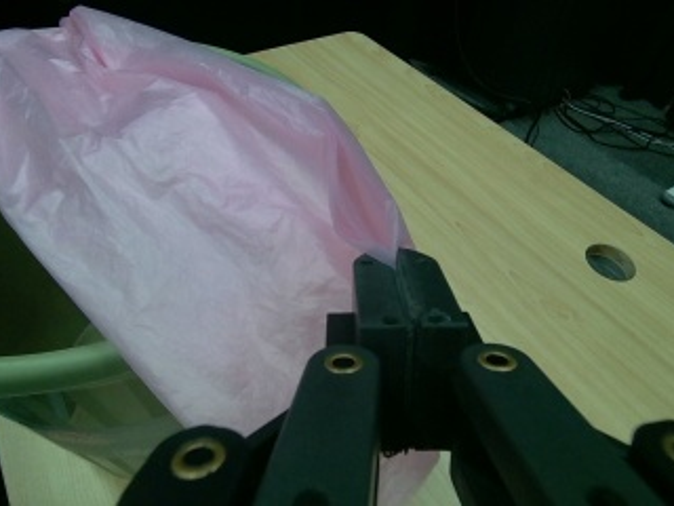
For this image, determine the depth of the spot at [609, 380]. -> ~14.2 inches.
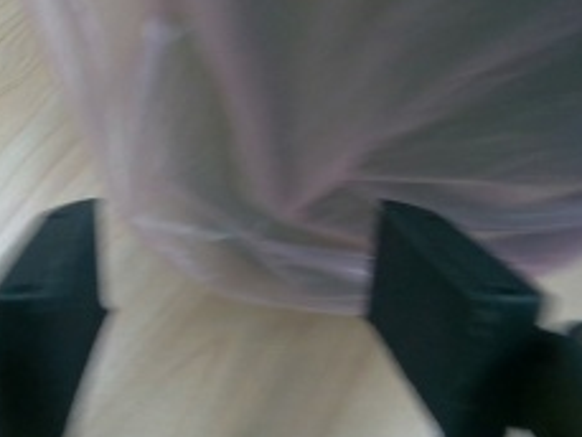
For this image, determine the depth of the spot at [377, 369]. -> ~7.0 inches.
